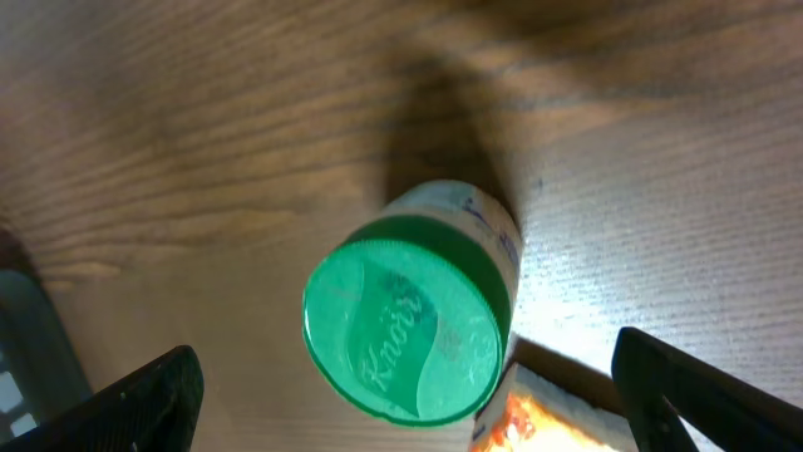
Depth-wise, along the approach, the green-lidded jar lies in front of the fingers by 0.028m.
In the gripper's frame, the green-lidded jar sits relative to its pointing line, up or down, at 0.005m up.
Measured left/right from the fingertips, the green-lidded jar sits 0.004m right.
